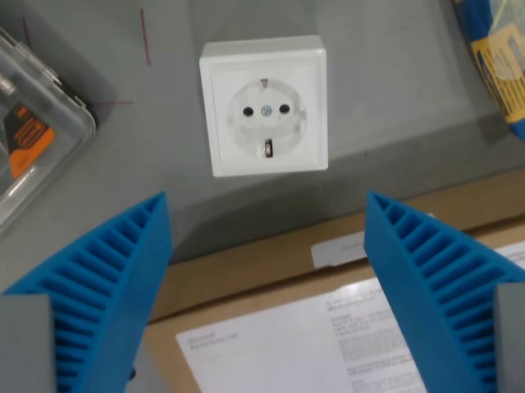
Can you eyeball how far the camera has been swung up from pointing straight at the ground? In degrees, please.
25
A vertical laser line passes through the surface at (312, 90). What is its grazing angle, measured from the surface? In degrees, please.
84
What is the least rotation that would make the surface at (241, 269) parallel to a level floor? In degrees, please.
86
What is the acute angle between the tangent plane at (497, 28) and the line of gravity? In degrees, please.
64
